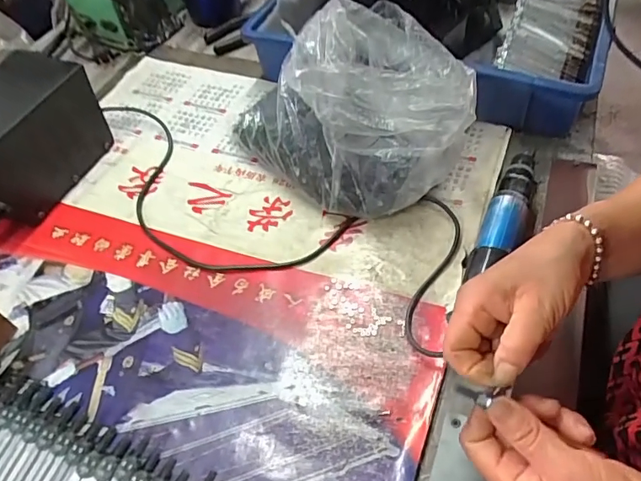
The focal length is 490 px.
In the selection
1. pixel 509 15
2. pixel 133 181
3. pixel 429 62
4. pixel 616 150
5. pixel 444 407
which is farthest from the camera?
pixel 616 150

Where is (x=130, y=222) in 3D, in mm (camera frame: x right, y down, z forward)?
(-203, -18, 550)

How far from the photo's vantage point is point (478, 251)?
437 mm

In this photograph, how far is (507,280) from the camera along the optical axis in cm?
32.1

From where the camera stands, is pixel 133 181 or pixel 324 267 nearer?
pixel 324 267

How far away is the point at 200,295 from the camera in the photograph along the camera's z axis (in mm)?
485

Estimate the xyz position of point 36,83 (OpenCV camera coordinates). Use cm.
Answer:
(-29.4, -16.2, 54.8)

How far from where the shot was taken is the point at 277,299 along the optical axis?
473 millimetres

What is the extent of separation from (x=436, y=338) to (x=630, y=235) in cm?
17.2

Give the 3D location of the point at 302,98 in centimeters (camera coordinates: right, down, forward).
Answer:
(-1.6, -13.6, 48.5)

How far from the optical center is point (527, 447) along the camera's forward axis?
0.284m

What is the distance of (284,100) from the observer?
1.761ft

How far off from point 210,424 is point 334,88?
12.33 inches

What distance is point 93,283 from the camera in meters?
0.508

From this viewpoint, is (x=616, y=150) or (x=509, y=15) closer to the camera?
(x=509, y=15)

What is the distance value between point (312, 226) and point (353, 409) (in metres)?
0.206

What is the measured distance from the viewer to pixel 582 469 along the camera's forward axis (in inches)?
10.57

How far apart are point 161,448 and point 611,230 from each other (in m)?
0.382

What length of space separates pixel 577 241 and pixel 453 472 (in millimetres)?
188

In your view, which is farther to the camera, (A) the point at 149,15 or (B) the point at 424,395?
(A) the point at 149,15

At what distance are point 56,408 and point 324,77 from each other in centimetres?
36.6

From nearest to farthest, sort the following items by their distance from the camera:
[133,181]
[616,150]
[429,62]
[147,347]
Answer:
[147,347]
[429,62]
[133,181]
[616,150]

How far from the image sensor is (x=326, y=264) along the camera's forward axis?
1.591 feet
